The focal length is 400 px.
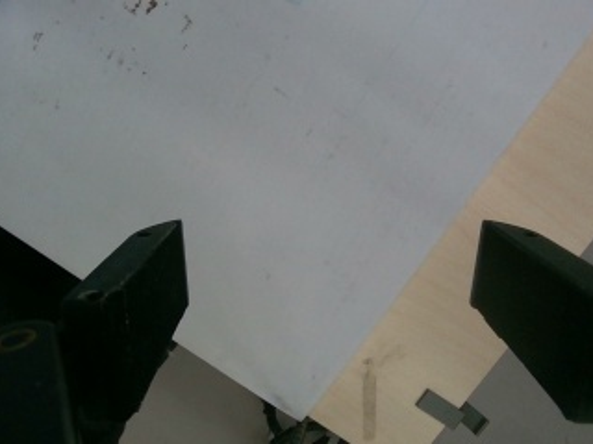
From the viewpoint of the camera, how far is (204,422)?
1229 mm

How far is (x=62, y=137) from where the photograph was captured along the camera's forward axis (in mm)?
345

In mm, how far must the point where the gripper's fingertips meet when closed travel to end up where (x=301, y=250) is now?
234

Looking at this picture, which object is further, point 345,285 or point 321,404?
point 321,404

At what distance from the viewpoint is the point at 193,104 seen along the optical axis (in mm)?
337

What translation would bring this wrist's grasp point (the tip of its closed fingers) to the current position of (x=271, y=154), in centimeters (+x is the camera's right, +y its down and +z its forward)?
(-2.8, -6.5, 22.6)

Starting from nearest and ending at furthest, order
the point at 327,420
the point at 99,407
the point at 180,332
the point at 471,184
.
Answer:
the point at 99,407 → the point at 471,184 → the point at 180,332 → the point at 327,420

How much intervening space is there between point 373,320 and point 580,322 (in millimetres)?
289

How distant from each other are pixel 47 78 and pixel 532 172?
1.385 ft

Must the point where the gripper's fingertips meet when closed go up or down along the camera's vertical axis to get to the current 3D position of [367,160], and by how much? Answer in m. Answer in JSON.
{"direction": "up", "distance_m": 0.060}

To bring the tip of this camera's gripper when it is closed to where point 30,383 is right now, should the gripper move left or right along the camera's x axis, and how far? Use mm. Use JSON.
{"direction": "left", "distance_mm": 43}

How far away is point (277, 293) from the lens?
1.152 feet

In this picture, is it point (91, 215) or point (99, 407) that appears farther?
point (91, 215)

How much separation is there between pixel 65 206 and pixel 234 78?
0.611 ft

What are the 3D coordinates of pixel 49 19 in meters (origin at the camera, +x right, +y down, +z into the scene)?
(-0.209, -0.172, 0.335)

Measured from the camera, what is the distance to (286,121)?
33.5cm

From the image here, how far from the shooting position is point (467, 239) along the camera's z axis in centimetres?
35.2

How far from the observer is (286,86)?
33.2cm

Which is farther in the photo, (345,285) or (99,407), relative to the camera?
(345,285)

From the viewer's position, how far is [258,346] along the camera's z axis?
1.172ft

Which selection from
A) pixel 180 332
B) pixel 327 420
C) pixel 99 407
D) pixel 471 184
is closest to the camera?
pixel 99 407

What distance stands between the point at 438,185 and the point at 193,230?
0.211 metres

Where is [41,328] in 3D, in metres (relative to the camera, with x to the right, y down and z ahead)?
(-0.041, 0.017, 0.064)

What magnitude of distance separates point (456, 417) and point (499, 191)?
21.2 cm

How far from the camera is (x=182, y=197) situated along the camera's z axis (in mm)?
346

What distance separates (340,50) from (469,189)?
15.6cm

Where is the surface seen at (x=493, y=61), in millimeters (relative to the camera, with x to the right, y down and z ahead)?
(159, -129, 323)
